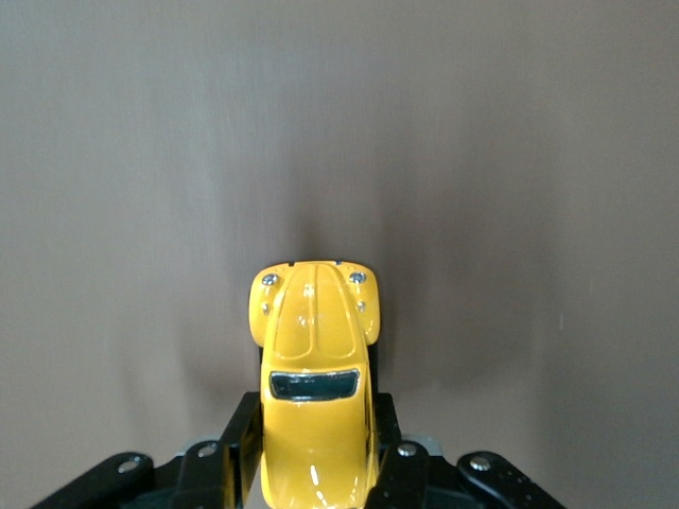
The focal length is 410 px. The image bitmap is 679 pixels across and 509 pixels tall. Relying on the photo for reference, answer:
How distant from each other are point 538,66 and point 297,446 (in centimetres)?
16.4

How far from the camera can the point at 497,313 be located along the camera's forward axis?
0.167 metres

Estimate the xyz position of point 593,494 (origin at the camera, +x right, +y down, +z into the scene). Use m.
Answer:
(0.110, 0.104, 0.179)

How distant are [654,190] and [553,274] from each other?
52 mm

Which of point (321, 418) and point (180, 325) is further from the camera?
point (180, 325)

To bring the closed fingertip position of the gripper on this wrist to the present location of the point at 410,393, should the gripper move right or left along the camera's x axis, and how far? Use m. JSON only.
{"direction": "right", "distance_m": 0.038}

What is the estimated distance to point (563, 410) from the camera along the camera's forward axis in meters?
0.174

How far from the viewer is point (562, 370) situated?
172mm

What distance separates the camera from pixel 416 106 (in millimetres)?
156

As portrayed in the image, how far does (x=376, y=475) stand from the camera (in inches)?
5.34

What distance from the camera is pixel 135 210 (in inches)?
6.19

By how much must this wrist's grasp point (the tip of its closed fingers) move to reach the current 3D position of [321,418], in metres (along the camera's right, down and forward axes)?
(0.004, -0.010, -0.030)

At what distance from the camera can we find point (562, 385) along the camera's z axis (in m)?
0.172

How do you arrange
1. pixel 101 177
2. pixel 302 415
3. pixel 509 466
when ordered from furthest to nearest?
pixel 101 177
pixel 302 415
pixel 509 466

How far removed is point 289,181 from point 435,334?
0.085 m

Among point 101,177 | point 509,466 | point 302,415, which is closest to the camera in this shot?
point 509,466

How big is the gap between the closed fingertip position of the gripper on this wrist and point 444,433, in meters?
0.055

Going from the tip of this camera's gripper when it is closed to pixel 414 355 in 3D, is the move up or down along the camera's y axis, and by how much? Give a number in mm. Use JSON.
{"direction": "up", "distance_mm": 23}

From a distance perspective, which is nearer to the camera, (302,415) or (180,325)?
(302,415)

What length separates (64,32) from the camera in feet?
0.487

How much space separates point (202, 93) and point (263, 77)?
0.024 metres

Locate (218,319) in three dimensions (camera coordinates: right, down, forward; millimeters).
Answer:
(-50, 24, 164)

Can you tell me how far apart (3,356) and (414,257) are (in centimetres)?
16.8

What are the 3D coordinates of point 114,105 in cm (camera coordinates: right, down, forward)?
(-8.5, -5.7, 15.2)

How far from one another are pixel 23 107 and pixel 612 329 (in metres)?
0.247

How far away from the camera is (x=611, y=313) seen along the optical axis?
169mm
